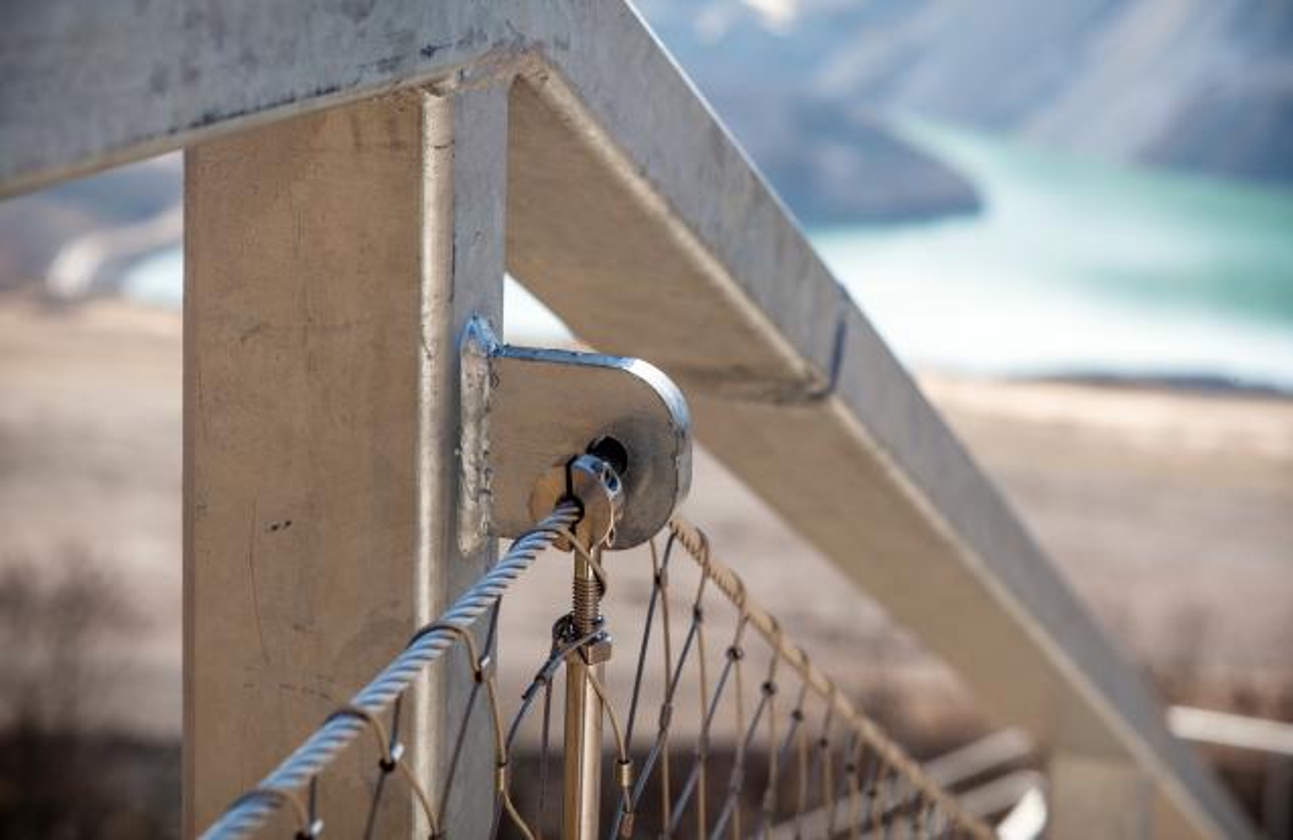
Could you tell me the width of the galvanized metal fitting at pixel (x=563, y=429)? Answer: ~4.9 cm
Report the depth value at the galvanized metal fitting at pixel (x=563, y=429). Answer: ~65.6 cm
